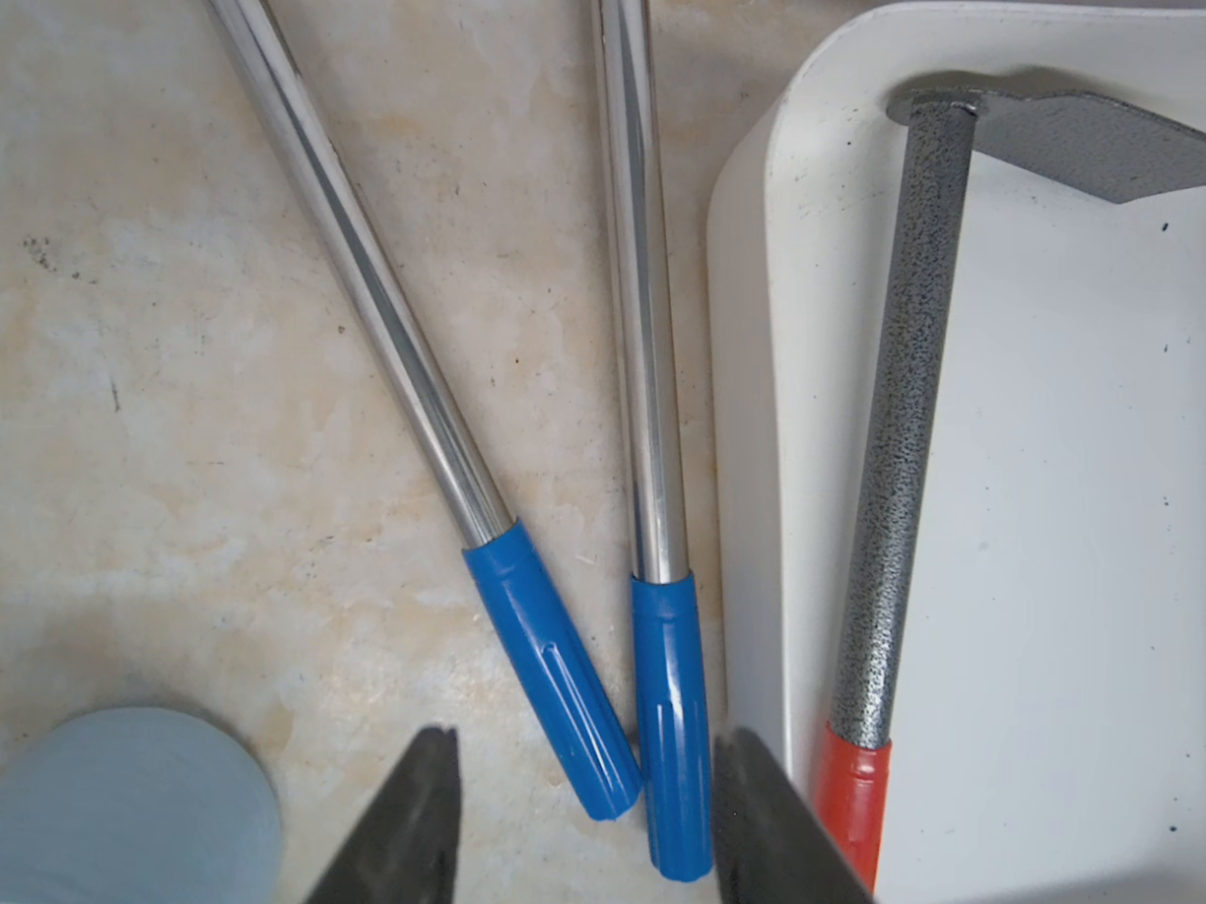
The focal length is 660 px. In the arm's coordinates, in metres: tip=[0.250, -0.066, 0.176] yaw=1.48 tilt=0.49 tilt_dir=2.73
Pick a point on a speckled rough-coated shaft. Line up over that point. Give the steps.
Speckled rough-coated shaft: pixel (942, 127)
Going straight down, the gripper lands at: (490, 504)
Offset right in the image ≈ 0.148 m
Offset up in the image ≈ 0.122 m
Image right, in the arm's axes = (cos(yaw), sin(yaw)) = (cos(1.48), sin(1.48)) = (0.091, 0.996)
Image up, in the arm's axes = (-sin(yaw), cos(yaw)) = (-0.996, 0.091)
Move = offset right * image right + offset up * image up = 0.148 * (0.091, 0.996) + 0.122 * (-0.996, 0.091) = (-0.108, 0.159) m
Goal = tip + move = (0.250, -0.066) + (-0.108, 0.159) = (0.142, 0.093) m
Length of the move = sqrt((-0.108)^2 + 0.159^2) = 0.192 m
Lined up before the move (within 0.02 m)? 0.192 >= 0.02, so no
